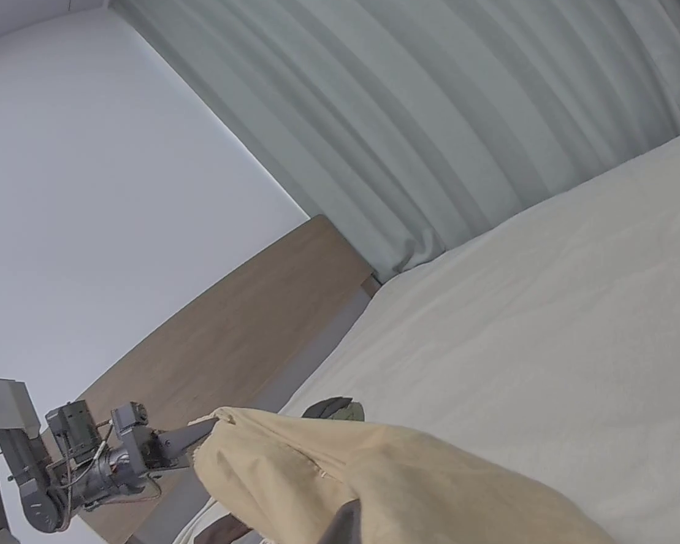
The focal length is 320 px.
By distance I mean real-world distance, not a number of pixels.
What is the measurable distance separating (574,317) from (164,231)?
4.459 feet

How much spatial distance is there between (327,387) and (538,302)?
611 mm

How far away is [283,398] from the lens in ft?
3.551

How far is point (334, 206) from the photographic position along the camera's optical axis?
4.810ft

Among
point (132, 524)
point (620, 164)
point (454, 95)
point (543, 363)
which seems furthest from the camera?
point (454, 95)

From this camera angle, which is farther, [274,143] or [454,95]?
[274,143]

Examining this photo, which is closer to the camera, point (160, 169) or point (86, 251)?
point (86, 251)

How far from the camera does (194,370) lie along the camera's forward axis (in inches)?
38.28

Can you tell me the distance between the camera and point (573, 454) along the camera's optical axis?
22.0 cm

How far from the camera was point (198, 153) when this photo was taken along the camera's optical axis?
146.0 cm

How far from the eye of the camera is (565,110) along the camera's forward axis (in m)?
0.809

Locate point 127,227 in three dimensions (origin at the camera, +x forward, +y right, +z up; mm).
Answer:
(1150, -831, 202)

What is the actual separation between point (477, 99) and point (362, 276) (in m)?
0.893

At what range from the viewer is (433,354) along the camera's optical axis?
2.000 feet

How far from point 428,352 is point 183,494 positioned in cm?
83.8

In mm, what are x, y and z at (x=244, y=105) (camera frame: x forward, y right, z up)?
(1439, -453, 794)

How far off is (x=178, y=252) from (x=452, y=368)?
44.24 inches

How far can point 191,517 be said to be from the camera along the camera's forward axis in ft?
2.409

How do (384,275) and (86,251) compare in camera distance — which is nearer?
(86,251)

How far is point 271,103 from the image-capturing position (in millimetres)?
1383

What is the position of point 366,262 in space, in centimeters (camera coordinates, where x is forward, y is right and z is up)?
(156.6, 12.7, 4.9)

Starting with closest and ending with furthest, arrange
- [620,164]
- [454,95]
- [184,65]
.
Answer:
1. [620,164]
2. [454,95]
3. [184,65]

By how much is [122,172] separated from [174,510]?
1.302 meters
